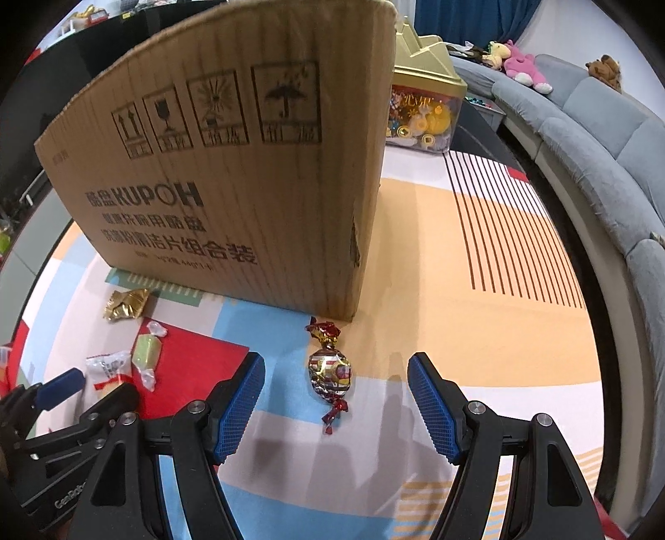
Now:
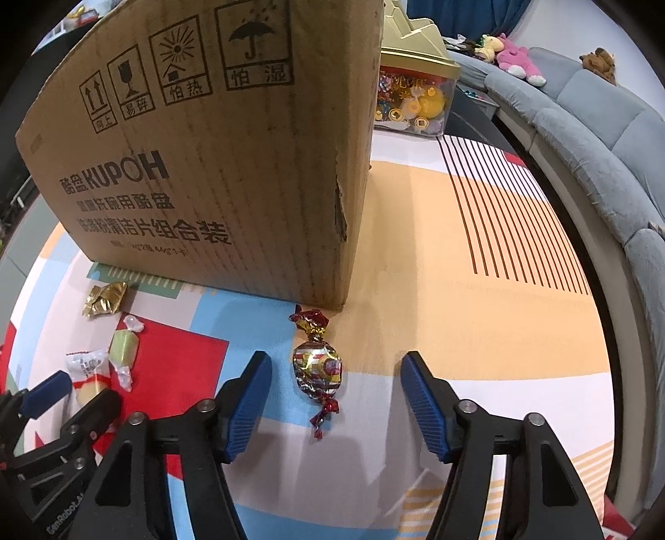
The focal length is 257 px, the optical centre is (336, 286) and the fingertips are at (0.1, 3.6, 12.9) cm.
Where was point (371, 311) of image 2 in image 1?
[378, 322]
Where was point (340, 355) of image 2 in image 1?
[349, 362]
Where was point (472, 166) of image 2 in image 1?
[475, 183]
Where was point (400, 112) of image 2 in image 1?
[408, 129]
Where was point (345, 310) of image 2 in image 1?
[354, 322]
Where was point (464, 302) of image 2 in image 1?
[462, 315]
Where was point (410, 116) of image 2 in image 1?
[418, 133]
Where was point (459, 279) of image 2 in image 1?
[458, 294]
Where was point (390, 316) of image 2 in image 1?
[394, 327]
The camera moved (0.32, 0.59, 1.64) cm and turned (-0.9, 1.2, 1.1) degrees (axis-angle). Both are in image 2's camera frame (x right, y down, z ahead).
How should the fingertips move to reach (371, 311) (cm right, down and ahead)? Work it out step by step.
In image 1: (378, 322)
Lens distortion: small
Without the rotation = (378, 322) rotated by (0.9, -1.2, -1.1) degrees = (373, 317)
Disparity in y = 317 - 311 = 6 px, too small to triangulate
Estimated depth ≈ 13.6 cm
Right of the camera = (x - centre x) × depth / focal length = (371 - 336) × 13.6 / 257 = 1.9 cm
Down from the camera = (y - centre y) × depth / focal length = (311 - 286) × 13.6 / 257 = 1.3 cm
Offset = (right, down, depth) - fingertips = (1.9, 1.3, 13.6) - (0.1, 3.6, 12.9) = (1.8, -2.3, 0.7) cm
Between the fingers? no
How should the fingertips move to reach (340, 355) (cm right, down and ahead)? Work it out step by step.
In image 1: (349, 362)
Lens distortion: small
Without the rotation = (349, 362) rotated by (0.9, -1.2, -1.1) degrees = (345, 357)
Disparity in x = 345 - 340 = 5 px, too small to triangulate
Estimated depth ≈ 12.3 cm
Right of the camera = (x - centre x) × depth / focal length = (340 - 336) × 12.3 / 257 = 0.2 cm
Down from the camera = (y - centre y) × depth / focal length = (355 - 286) × 12.3 / 257 = 3.3 cm
Offset = (right, down, depth) - fingertips = (0.2, 3.3, 12.3) - (0.1, 3.6, 12.9) = (0.1, -0.3, -0.6) cm
Between the fingers? yes
